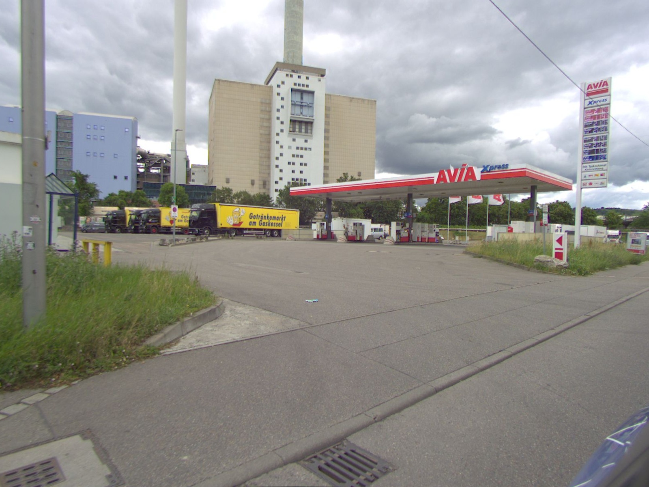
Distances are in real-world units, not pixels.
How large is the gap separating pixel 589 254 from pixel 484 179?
1362 cm

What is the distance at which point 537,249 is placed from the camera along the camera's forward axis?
19087mm

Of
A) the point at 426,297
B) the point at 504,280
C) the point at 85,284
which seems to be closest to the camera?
the point at 85,284

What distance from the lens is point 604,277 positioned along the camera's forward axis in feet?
48.1

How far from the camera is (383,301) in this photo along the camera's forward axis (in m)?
8.24

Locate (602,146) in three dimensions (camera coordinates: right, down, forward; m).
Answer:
(15.83, -5.32, 24.15)

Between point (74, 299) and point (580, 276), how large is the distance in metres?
15.8

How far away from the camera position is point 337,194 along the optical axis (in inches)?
1734

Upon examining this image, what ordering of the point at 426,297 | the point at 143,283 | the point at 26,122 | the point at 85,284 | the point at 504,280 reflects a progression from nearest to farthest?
the point at 26,122 → the point at 85,284 → the point at 143,283 → the point at 426,297 → the point at 504,280

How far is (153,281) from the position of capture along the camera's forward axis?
22.8 feet

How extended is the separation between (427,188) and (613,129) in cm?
1476

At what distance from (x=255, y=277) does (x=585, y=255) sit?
14.6 m

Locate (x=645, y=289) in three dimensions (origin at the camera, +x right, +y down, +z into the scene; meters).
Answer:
(9.31, 1.29, 12.43)

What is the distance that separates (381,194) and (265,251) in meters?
21.9

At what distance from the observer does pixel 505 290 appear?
34.5 ft

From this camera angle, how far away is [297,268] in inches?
619

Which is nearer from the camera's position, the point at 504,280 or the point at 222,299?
the point at 222,299

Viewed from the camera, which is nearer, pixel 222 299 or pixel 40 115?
pixel 40 115

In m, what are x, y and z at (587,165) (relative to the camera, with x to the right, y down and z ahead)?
(15.26, -4.39, 24.60)

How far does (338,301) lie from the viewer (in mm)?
7976

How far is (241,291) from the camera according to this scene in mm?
8886

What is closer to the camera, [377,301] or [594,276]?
[377,301]

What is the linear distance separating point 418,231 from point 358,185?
7.48 meters
